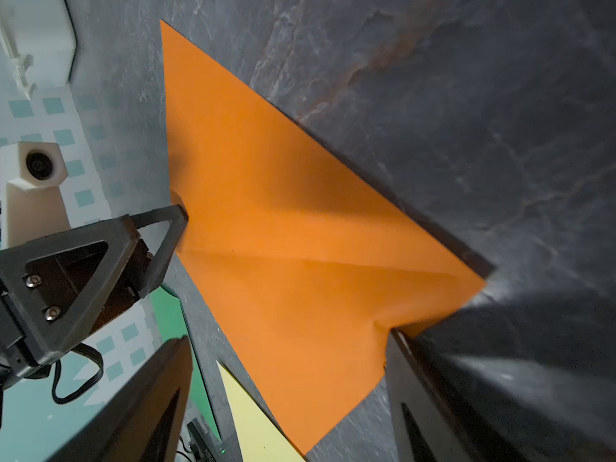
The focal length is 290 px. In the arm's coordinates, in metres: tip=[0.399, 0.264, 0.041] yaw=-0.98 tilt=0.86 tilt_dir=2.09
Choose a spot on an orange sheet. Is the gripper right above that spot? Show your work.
Orange sheet: pixel (311, 266)
Spot straight below the gripper: (344, 314)
Gap right in the image ~ -0.018 m
Gap up in the image ~ 0.011 m
Image right, in the arm's axes = (cos(yaw), sin(yaw)) = (cos(-0.98), sin(-0.98)) = (0.557, -0.830)
Image up, in the arm's axes = (-sin(yaw), cos(yaw)) = (0.830, 0.557)
Move = gap right * image right + gap up * image up = -0.018 * (0.557, -0.830) + 0.011 * (0.830, 0.557) = (-0.001, 0.021) m
Goal = tip + move = (0.399, 0.264) + (-0.001, 0.021) = (0.398, 0.285) m
Distance to move = sqrt((-0.001)**2 + 0.021**2) = 0.021 m
Lined up (within 0.02 m)? 0.021 >= 0.02, so no
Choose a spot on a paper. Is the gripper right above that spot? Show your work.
Paper: pixel (263, 443)
Spot straight below the gripper: (344, 314)
Gap right in the image ~ -0.067 m
Gap up in the image ~ -0.183 m
Image right, in the arm's axes = (cos(yaw), sin(yaw)) = (cos(-0.98), sin(-0.98)) = (0.557, -0.830)
Image up, in the arm's axes = (-sin(yaw), cos(yaw)) = (0.830, 0.557)
Move = gap right * image right + gap up * image up = -0.067 * (0.557, -0.830) + (-0.183) * (0.830, 0.557) = (-0.189, -0.046) m
Goal = tip + move = (0.399, 0.264) + (-0.189, -0.046) = (0.210, 0.218) m
Distance to move = sqrt((-0.189)**2 + (-0.046)**2) = 0.195 m
Lined up (within 0.02 m)? 0.195 >= 0.02, so no
